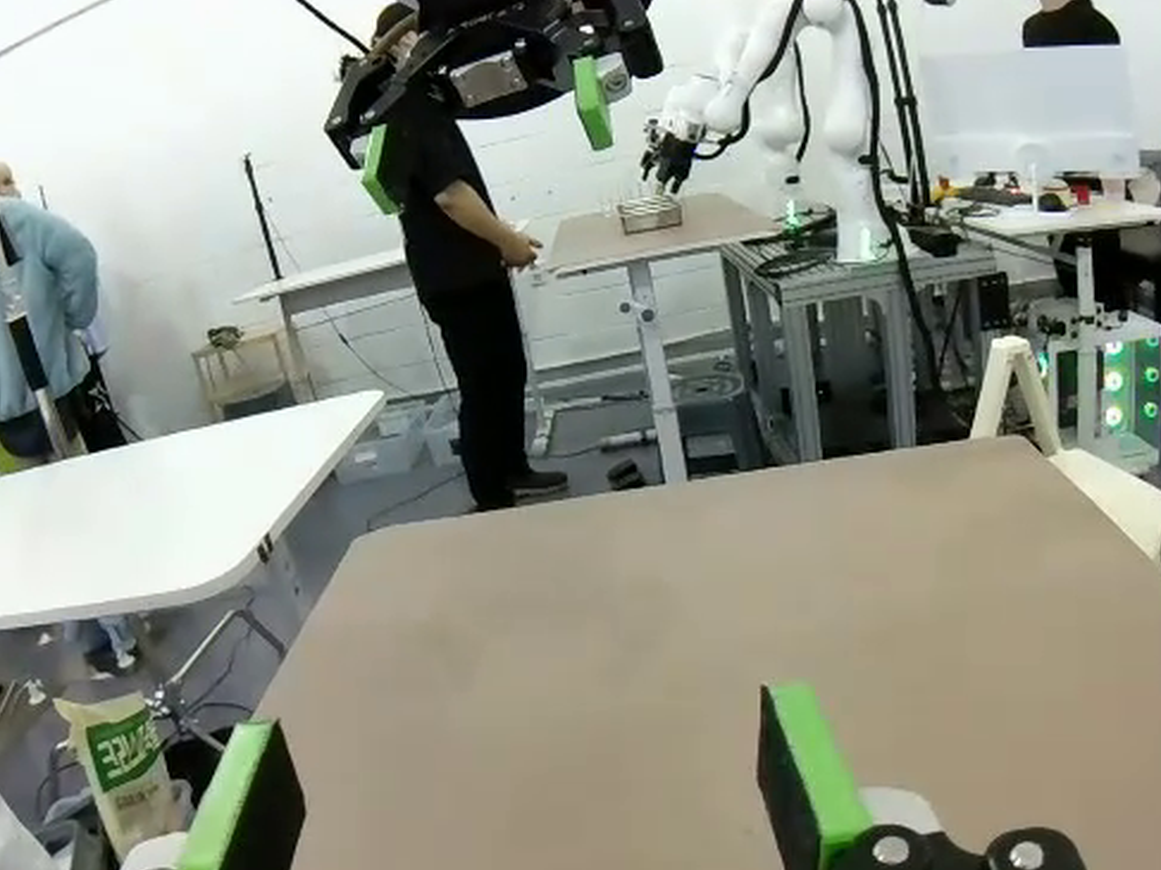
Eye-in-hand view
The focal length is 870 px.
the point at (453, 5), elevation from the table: 375 mm
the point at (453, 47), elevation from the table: 352 mm
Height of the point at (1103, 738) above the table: 0 mm
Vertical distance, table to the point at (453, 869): 0 mm
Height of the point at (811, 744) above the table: 209 mm
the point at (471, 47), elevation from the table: 350 mm
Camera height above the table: 302 mm
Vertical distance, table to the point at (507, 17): 361 mm
